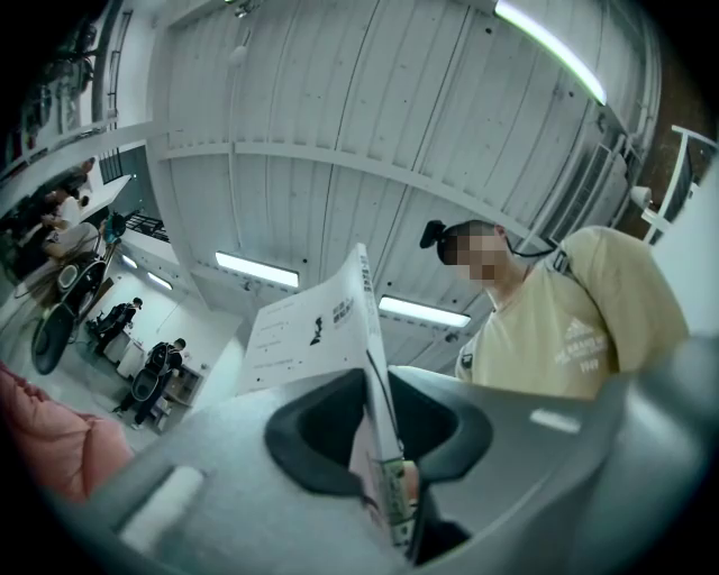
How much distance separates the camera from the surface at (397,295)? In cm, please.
approximately 245.5 cm

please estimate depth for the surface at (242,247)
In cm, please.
approximately 217.7 cm

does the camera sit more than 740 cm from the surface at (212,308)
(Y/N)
N

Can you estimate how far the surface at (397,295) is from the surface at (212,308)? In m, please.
approximately 4.106 m

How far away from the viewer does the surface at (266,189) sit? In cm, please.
approximately 160.5 cm

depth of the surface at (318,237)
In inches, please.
approximately 77.4 in

